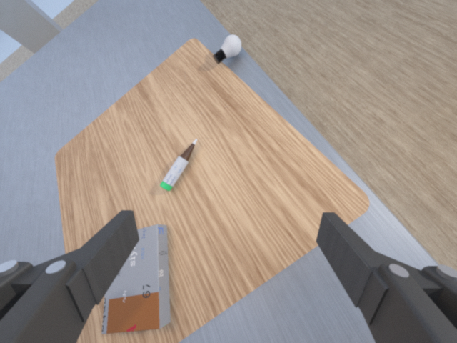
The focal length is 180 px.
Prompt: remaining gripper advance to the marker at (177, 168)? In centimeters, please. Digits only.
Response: 17.1

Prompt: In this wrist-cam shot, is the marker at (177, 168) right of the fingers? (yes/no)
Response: no

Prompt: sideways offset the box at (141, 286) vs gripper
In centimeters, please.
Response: 10.3 left

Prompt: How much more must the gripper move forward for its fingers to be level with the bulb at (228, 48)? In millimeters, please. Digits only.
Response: 278

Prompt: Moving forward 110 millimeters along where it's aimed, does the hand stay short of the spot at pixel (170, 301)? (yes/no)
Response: no

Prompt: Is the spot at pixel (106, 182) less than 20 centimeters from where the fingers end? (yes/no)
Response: no

